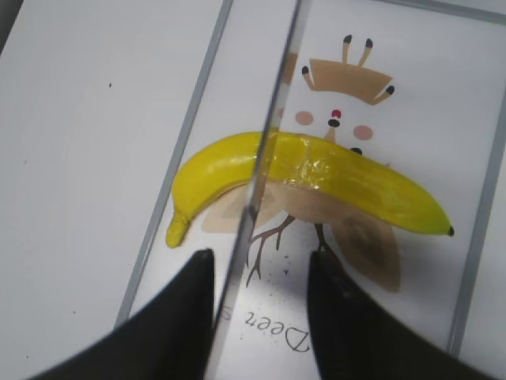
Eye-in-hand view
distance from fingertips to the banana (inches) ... 5
